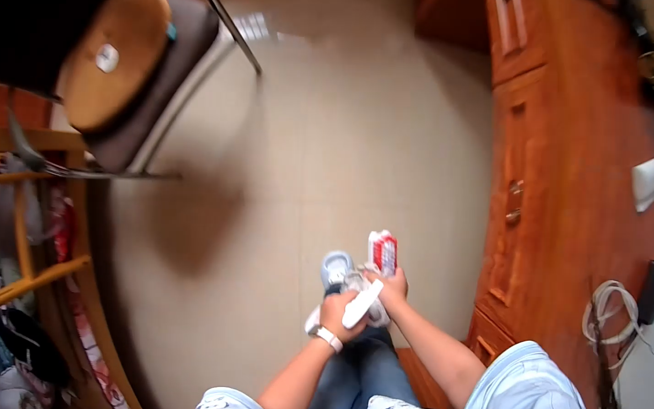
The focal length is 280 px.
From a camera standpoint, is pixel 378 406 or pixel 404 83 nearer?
pixel 378 406

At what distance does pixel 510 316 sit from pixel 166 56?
0.858m

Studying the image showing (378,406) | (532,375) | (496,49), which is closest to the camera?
(532,375)

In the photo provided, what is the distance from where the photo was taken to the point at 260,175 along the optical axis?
1042 mm

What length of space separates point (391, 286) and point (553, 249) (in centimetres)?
33.4

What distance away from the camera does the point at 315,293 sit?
105.8cm

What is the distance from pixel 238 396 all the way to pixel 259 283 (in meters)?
0.855

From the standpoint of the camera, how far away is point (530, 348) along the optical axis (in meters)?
0.233

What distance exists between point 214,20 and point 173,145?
0.465 m

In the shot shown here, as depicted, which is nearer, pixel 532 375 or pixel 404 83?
pixel 532 375

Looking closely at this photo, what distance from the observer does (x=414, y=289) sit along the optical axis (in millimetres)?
990

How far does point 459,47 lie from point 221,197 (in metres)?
1.083

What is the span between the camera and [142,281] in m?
1.118

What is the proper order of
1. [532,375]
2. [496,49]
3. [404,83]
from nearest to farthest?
1. [532,375]
2. [496,49]
3. [404,83]

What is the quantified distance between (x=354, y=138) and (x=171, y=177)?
0.733 m

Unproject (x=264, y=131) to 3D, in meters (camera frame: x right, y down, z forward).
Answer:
(-0.242, -0.277, 1.032)

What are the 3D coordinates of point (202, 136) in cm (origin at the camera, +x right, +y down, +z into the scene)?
(-45.0, -24.3, 91.0)

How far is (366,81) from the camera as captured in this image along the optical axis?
968 millimetres

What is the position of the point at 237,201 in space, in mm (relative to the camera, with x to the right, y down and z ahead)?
(-346, -15, 1041)

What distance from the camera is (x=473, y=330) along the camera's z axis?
44.2cm

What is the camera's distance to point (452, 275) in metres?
0.950

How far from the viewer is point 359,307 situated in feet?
1.416

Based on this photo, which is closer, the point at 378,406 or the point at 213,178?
the point at 378,406
